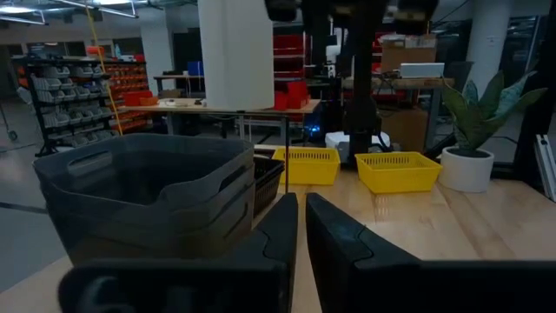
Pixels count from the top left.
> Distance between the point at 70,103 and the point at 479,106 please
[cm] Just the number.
379.7
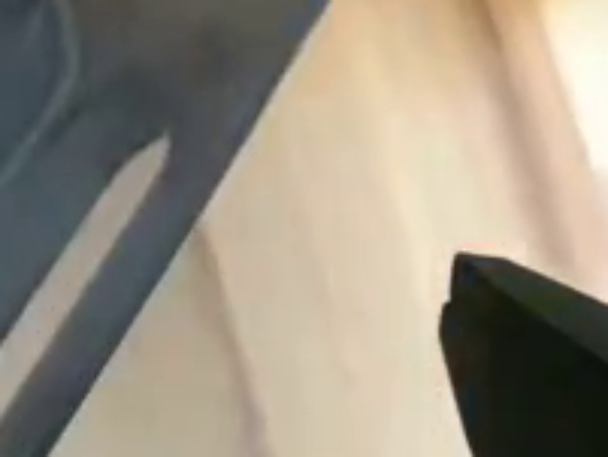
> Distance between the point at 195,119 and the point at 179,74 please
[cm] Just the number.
0.9
